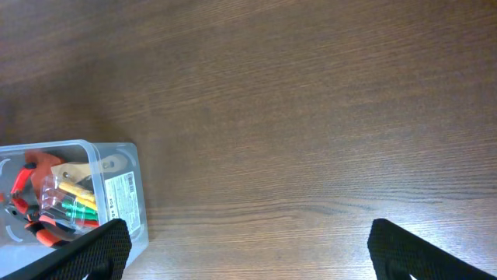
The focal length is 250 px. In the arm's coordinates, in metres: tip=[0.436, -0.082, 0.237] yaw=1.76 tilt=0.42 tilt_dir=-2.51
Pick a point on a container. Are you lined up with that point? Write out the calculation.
Container: at (116, 180)
Going straight down, the gripper lands at: (282, 156)
Offset right in the picture ~ -0.204 m
Offset up in the picture ~ -0.027 m
Picture right, in the arm's axes = (cos(yaw), sin(yaw)) = (cos(1.76), sin(1.76)) = (-0.188, 0.982)
Picture up, in the arm's axes = (-sin(yaw), cos(yaw)) = (-0.982, -0.188)
Move = offset right * picture right + offset up * picture up = -0.204 * (-0.188, 0.982) + (-0.027) * (-0.982, -0.188) = (0.065, -0.195) m
Target = tip + move = (0.436, -0.082) + (0.065, -0.195) = (0.501, -0.277) m
Length of the move = sqrt(0.065**2 + (-0.195)**2) = 0.206 m
Lined up (within 0.02 m)? 0.206 >= 0.02, so no
